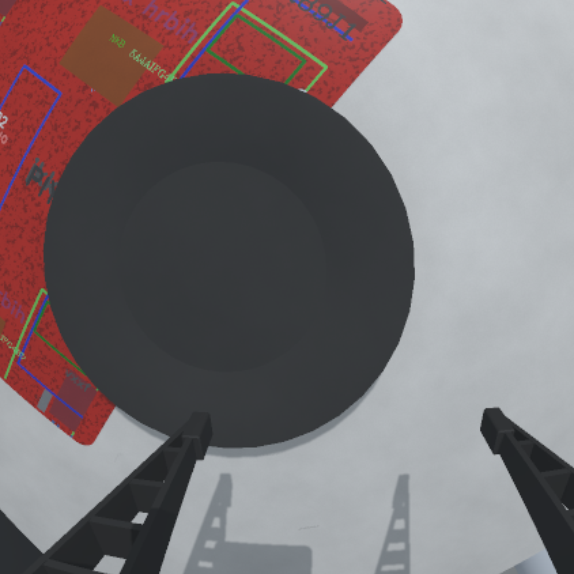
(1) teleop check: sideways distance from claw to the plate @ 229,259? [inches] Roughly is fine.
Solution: Left by 2 in
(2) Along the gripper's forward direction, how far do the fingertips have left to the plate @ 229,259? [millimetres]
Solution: 78 mm
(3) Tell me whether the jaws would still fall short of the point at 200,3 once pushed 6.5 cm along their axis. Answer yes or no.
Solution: Yes
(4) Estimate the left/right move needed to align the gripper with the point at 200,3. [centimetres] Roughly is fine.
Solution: Left by 7 cm
